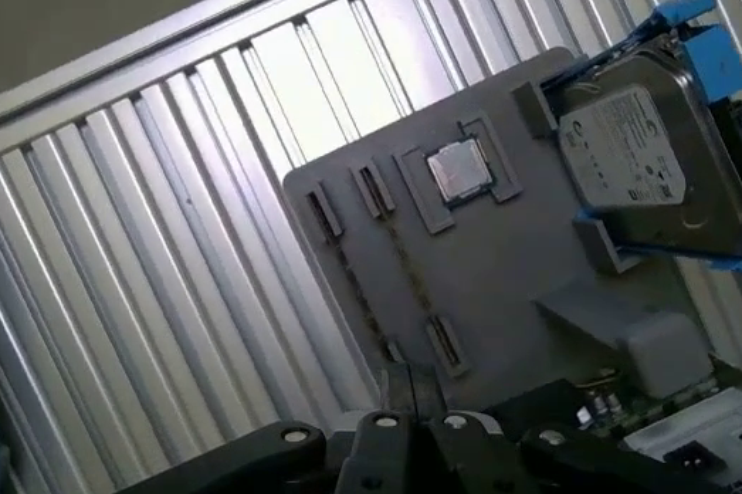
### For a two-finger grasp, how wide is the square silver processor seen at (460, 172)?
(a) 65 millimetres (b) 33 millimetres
b

